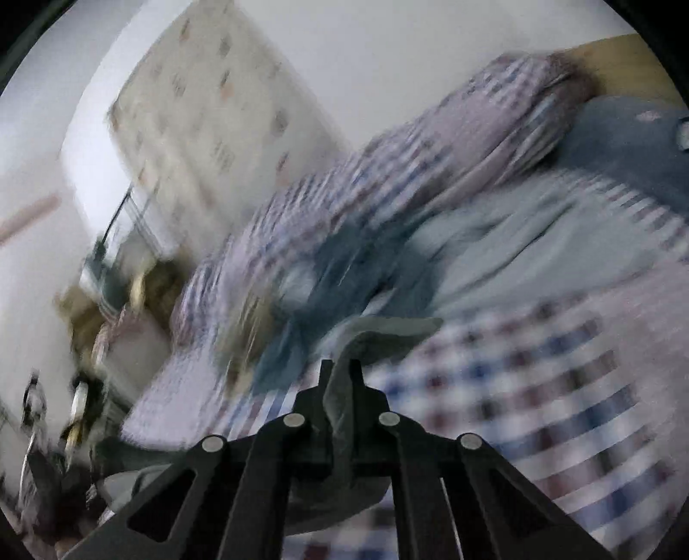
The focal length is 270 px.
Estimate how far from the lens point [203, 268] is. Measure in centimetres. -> 97.3cm
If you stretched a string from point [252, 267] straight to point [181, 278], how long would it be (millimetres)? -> 965mm
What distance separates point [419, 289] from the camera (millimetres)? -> 380mm
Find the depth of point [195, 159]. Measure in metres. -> 1.123m
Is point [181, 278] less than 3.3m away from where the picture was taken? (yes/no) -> yes
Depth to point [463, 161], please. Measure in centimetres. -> 54.7cm
